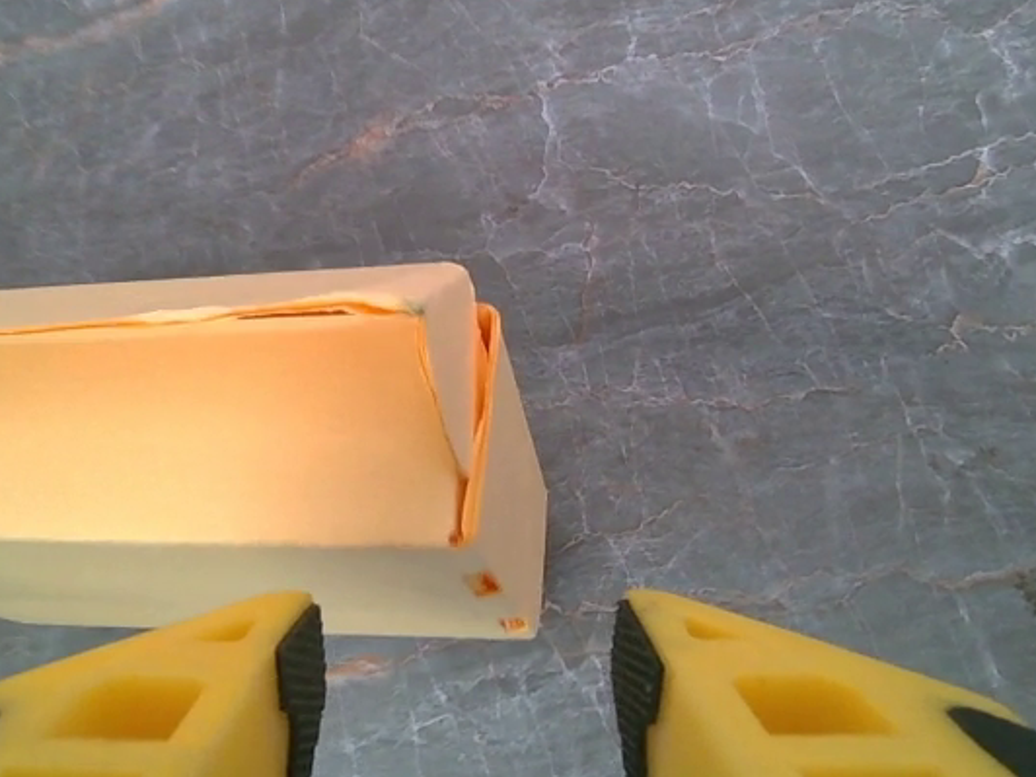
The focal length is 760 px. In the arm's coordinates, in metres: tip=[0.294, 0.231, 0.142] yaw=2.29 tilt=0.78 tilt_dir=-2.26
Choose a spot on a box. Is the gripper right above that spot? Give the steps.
Box: at (168, 443)
Where the gripper would land: (533, 606)
Gap right in the picture ≈ -0.048 m
Gap up in the picture ≈ 0.026 m
Picture right, in the arm's axes = (cos(yaw), sin(yaw)) = (cos(2.29), sin(2.29)) = (-0.659, 0.752)
Picture up, in the arm's axes = (-sin(yaw), cos(yaw)) = (-0.752, -0.659)
Move = gap right × picture right + gap up × picture up = -0.048 × (-0.659, 0.752) + 0.026 × (-0.752, -0.659) = (0.012, -0.053) m
Goal = tip + move = (0.294, 0.231) + (0.012, -0.053) = (0.306, 0.178) m
Distance to move = √(0.012² + (-0.053)²) = 0.054 m
Lined up (within 0.02 m)? 0.054 ≥ 0.02, so no
